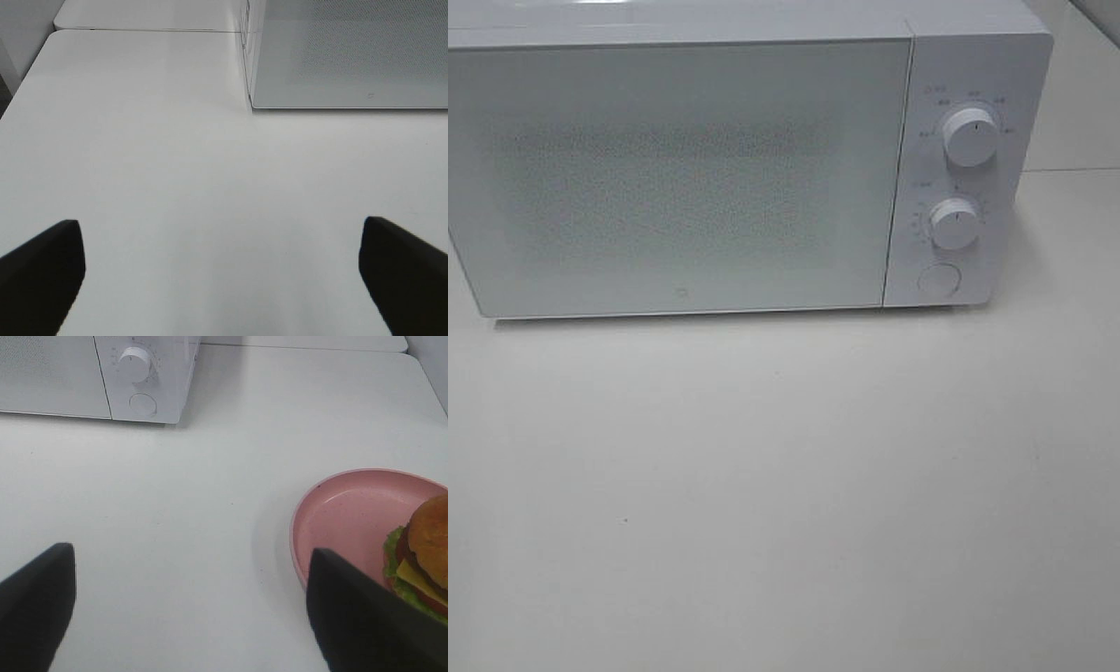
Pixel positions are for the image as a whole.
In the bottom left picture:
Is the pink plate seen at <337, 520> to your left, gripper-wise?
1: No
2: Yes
1: No
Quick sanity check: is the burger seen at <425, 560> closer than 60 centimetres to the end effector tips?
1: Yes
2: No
1: Yes
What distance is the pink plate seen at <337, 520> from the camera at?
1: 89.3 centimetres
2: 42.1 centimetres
2: 42.1 centimetres
